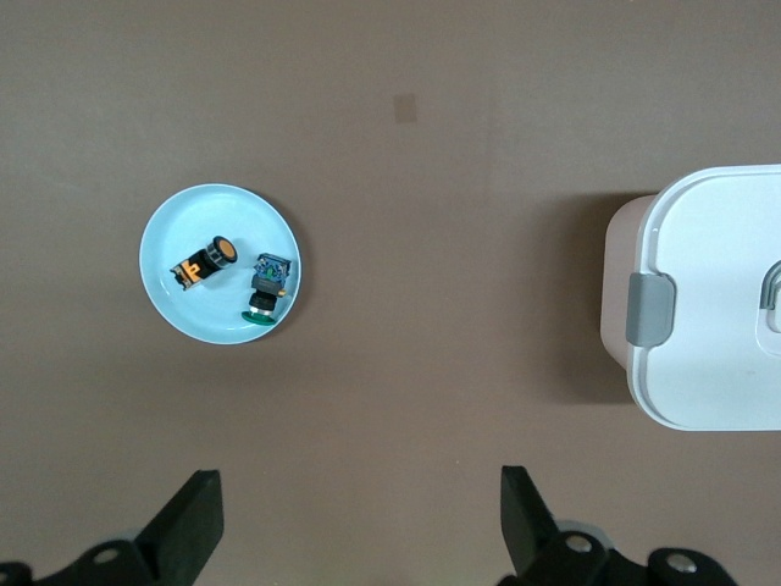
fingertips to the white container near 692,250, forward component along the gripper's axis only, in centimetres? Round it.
24
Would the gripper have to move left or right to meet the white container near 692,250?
right
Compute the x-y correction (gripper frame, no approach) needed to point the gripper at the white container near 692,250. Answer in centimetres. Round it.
right by 26; up by 8
